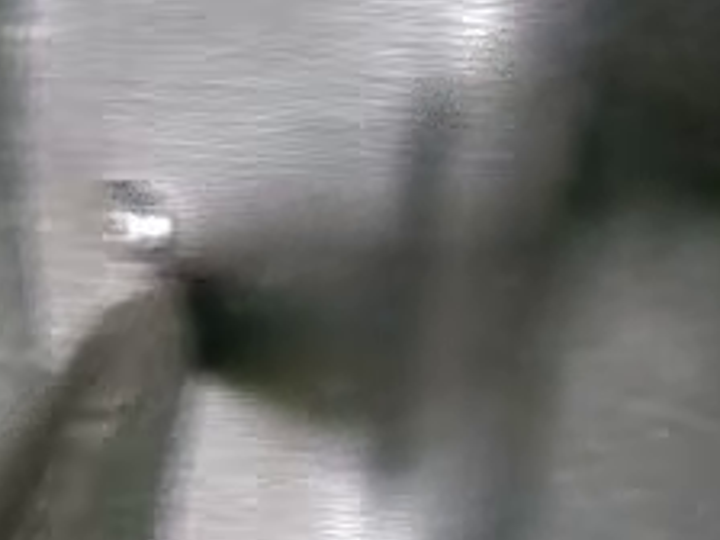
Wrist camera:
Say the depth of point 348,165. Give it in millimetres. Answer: 109 mm
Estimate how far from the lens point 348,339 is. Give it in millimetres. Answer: 115 mm
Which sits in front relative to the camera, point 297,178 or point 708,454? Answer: Point 297,178
